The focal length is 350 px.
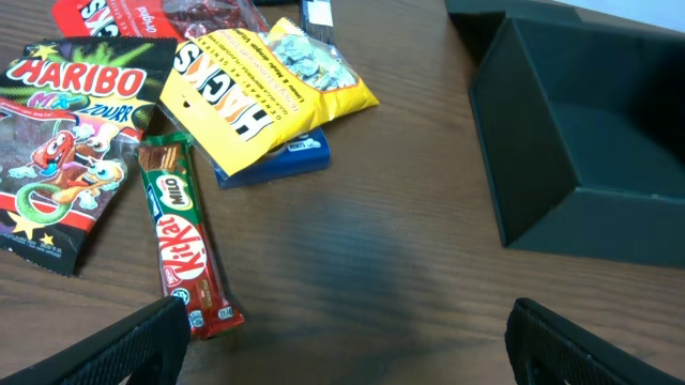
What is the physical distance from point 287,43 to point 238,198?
0.418 feet

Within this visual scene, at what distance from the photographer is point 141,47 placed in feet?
0.774

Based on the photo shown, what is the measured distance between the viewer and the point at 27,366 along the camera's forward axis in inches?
6.28

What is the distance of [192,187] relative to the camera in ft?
0.687

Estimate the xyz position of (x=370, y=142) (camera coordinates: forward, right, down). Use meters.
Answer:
(0.286, 0.021, -0.041)

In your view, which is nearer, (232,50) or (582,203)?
(582,203)

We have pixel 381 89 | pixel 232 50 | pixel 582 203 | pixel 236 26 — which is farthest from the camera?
pixel 381 89

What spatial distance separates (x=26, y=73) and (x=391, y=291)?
28.4cm

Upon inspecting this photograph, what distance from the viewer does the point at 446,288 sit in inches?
8.89

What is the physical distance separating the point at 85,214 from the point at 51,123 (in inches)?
2.80

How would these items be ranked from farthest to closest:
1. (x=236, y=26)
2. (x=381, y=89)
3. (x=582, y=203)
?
(x=381, y=89), (x=236, y=26), (x=582, y=203)

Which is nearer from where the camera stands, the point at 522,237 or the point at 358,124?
the point at 522,237

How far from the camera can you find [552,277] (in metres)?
0.247

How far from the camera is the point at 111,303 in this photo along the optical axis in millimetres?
181

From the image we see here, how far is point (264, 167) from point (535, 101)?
0.193 metres

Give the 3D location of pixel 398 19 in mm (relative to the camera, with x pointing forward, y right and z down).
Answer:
(413, 64, -207)

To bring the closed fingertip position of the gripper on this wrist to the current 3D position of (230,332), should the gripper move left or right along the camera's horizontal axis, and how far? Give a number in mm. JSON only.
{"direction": "left", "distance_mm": 60}

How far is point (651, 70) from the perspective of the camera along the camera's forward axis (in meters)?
0.322

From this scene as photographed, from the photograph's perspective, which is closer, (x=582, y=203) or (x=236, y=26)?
(x=582, y=203)

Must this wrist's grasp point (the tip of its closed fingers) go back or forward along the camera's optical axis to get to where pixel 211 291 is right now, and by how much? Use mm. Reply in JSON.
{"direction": "forward", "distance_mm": 83}

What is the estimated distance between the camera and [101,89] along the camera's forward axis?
224 mm

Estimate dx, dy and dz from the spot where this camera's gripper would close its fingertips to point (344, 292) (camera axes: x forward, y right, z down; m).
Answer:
(0.115, 0.000, 0.026)

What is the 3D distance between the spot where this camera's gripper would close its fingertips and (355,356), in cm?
11.1

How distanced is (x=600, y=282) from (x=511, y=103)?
0.150 metres

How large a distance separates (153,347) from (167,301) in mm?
12

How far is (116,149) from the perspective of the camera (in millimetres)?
208

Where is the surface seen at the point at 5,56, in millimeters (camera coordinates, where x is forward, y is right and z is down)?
(259, -255, -103)
